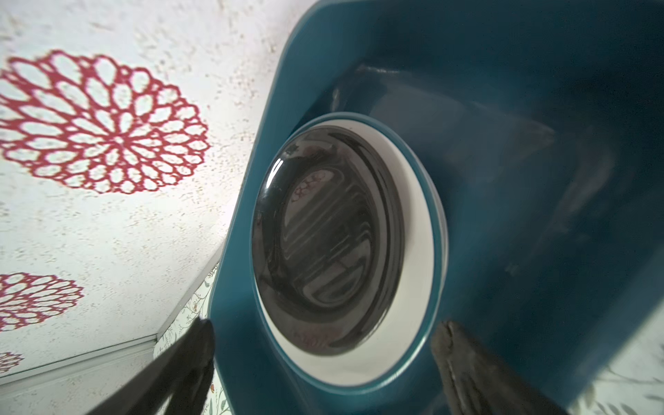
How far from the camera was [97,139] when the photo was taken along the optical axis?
0.772 ft

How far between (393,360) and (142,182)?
1.117 feet

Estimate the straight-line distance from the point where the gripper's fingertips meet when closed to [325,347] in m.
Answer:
0.073

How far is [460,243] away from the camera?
0.167 m

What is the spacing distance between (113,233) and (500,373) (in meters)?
0.462

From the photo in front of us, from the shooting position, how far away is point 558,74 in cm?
12.4

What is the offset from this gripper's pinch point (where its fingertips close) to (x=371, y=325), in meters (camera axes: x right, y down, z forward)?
(0.026, 0.018, 0.042)

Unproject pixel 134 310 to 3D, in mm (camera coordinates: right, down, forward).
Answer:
(-467, 244, 553)

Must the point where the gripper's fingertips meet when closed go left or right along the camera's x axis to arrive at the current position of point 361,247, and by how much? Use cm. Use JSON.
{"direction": "right", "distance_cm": 2.1}

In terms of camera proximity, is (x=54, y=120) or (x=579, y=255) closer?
(x=579, y=255)

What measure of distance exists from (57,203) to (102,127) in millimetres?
124

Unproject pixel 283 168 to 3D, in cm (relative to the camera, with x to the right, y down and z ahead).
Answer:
(-3.9, -2.6, 19.6)

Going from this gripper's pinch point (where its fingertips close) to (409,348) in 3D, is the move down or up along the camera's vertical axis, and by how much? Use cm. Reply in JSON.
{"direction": "down", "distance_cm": 2.1}

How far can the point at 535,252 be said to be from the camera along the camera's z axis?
138 mm

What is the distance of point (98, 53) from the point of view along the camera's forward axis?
0.612 ft

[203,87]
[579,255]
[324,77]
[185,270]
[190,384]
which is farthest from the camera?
[185,270]

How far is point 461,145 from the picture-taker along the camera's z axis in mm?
169

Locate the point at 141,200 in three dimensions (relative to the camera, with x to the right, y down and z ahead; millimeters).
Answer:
(-259, -2, 318)

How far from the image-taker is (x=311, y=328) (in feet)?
0.543

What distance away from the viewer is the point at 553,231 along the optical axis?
13.3 centimetres

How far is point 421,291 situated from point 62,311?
2.130ft

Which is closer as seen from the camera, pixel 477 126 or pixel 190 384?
pixel 190 384

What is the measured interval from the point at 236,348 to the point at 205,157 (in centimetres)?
22.6

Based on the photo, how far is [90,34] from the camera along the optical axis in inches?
6.94

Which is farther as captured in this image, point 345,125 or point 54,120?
point 54,120

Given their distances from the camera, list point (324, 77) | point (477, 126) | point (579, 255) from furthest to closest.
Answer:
point (324, 77), point (477, 126), point (579, 255)

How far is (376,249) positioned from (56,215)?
1.269 feet
